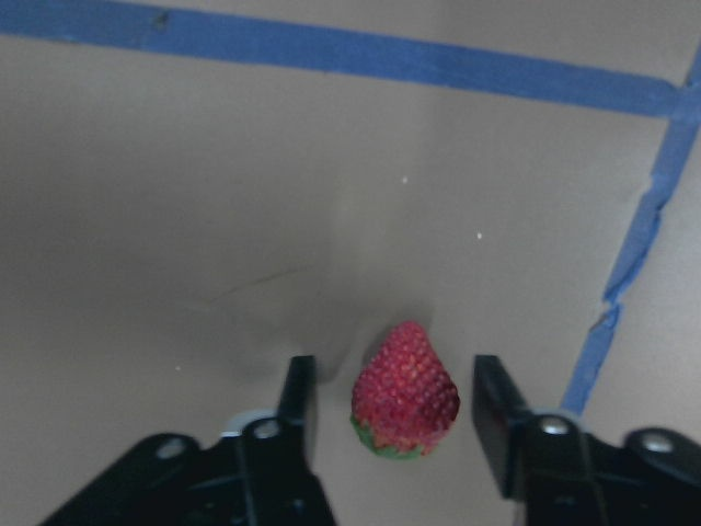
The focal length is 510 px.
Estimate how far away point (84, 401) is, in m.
0.156
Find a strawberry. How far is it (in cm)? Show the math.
Pixel: (405, 393)
Endpoints: (370, 448), (437, 357)
Span in the image = sqrt((437 - 370)^2 + (448 - 357)^2) = 113 px
True span ≈ 3.2 cm
Depth = focal length * true span / span in the image = 510 * 3.2 / 113 = 14.4 cm
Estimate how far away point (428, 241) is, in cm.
14.7
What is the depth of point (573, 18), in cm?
12.5
